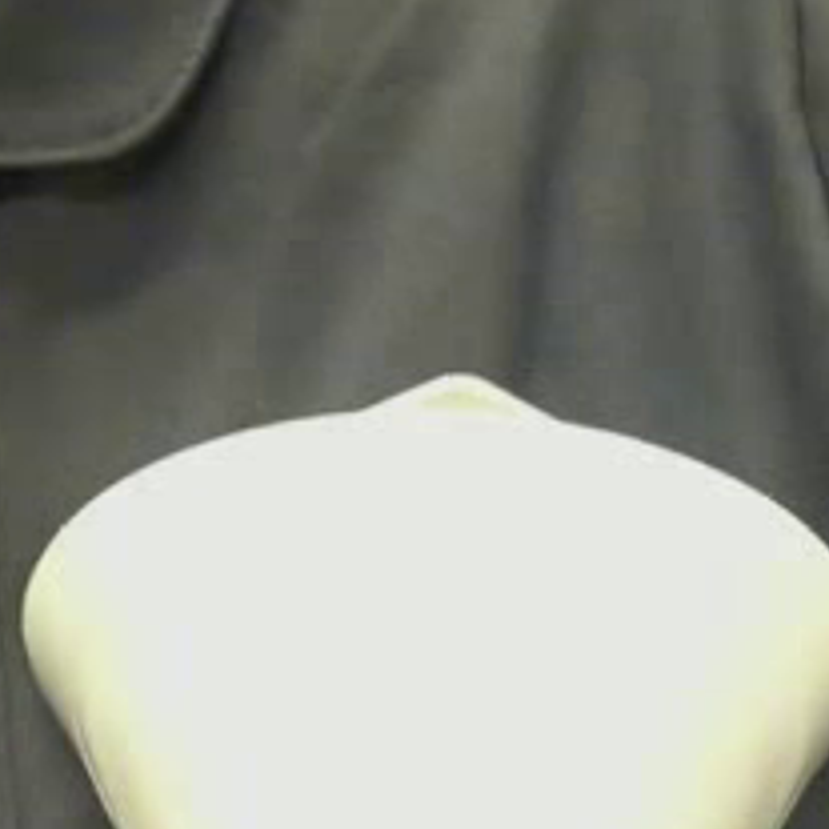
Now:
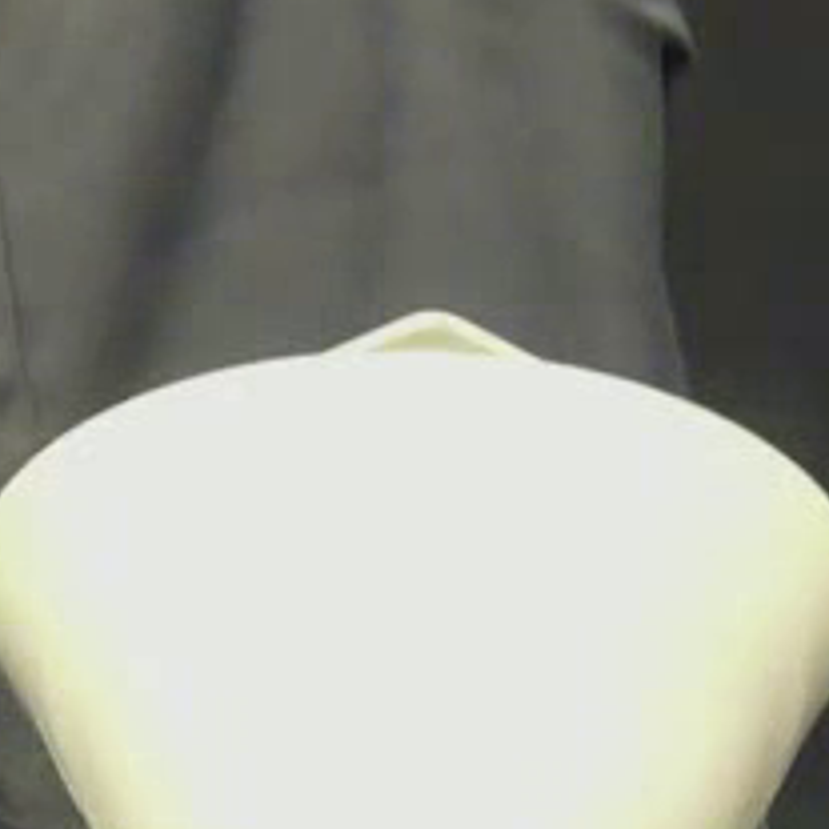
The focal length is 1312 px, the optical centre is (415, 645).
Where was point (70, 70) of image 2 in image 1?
hidden
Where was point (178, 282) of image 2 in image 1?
out of view
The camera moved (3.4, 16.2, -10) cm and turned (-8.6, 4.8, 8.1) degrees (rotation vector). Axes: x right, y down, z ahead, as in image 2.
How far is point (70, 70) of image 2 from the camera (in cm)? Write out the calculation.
Same point in image 1: hidden, so can't triangulate
Depth by eye ≈ 28.4 cm
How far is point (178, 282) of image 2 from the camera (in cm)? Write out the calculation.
Same point in image 1: out of view, so can't triangulate
Depth by eye ≈ 30.9 cm
